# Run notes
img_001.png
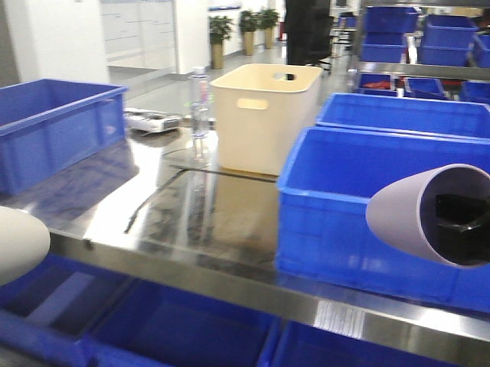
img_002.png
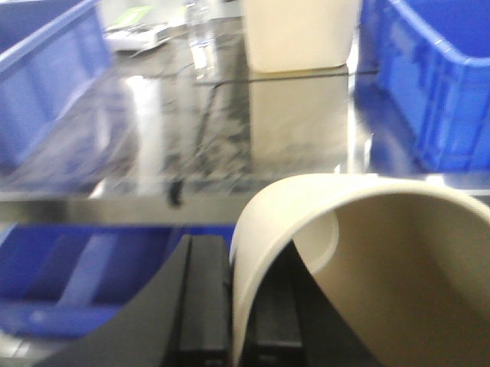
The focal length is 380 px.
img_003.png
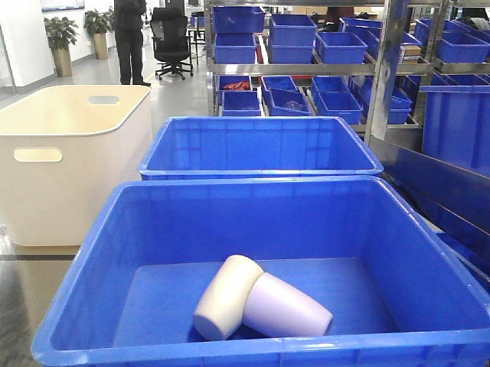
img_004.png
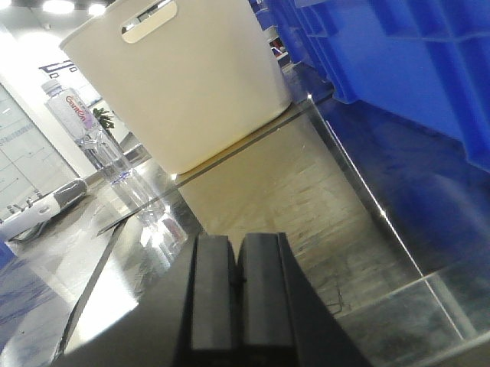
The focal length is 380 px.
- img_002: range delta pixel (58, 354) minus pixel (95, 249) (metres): -1.037
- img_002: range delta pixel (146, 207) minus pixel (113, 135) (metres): -0.158
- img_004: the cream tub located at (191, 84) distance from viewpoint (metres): 0.499
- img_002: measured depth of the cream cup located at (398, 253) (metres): 0.142
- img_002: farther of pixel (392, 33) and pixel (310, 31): pixel (310, 31)
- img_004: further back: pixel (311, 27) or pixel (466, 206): pixel (311, 27)
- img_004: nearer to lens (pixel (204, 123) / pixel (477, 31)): pixel (477, 31)
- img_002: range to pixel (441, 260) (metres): 0.123
